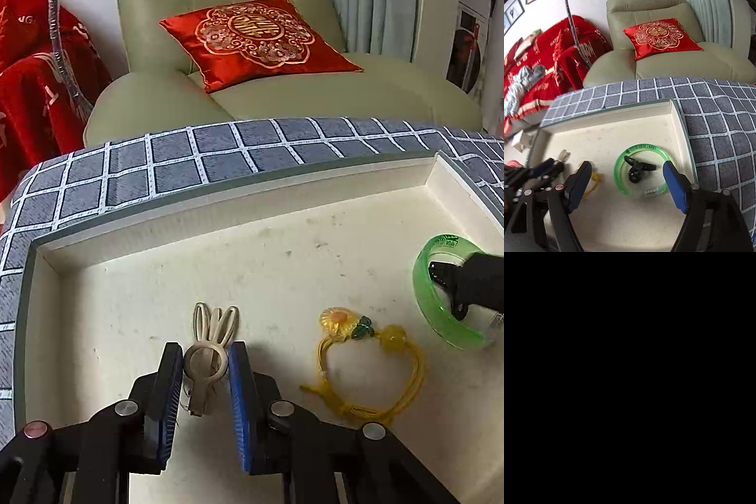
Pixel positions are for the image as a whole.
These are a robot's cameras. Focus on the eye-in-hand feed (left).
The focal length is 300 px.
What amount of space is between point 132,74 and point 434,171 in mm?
645

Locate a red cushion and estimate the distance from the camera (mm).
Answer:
[256,41], 599 mm

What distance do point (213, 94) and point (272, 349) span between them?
606 millimetres

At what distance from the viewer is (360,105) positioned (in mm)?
524

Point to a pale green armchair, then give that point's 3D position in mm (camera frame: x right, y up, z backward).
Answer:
[252,80], at (13, 390, -600)

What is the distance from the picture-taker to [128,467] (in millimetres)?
57

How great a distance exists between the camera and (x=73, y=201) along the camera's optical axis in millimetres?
201

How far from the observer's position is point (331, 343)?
13.2 cm

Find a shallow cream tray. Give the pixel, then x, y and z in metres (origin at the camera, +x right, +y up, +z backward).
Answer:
(155,229), at (-0.053, 0.013, -0.159)

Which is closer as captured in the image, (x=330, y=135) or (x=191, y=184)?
(x=191, y=184)

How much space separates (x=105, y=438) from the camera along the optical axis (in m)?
0.057

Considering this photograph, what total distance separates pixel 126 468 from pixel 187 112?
495 mm

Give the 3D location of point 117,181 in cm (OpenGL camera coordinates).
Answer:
(-10.6, 5.9, -21.8)

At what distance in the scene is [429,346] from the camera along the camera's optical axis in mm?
132

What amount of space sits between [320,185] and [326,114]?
39.4 cm

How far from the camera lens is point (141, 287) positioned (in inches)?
5.97

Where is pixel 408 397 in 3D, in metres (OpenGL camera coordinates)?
(0.075, -0.064, -0.113)

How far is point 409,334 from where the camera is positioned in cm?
13.7

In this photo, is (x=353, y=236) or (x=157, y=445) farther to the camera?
(x=353, y=236)

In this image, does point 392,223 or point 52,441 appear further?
point 392,223

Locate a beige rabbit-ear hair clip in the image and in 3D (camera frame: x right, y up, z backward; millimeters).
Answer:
(209, 356), at (-18, -46, -126)
